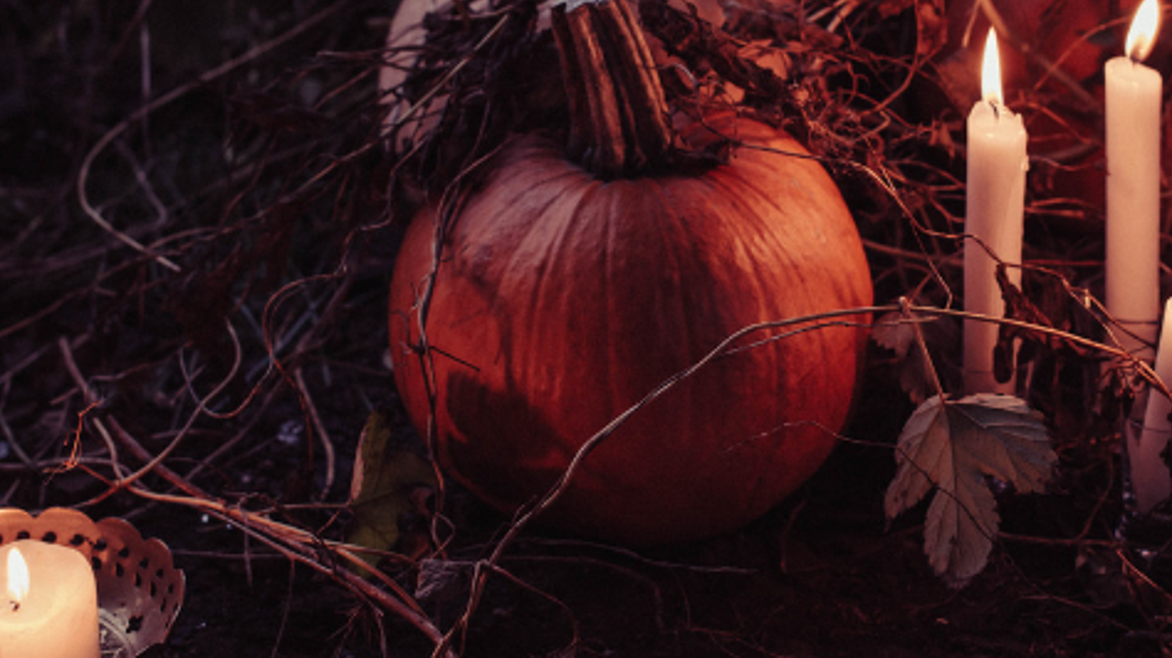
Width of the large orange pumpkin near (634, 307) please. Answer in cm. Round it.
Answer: 18 centimeters.
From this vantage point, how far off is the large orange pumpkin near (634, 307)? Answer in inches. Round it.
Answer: 26 inches.
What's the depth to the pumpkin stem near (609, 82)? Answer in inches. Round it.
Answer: 26 inches.
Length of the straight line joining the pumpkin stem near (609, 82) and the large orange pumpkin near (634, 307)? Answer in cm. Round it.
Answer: 8 centimeters.
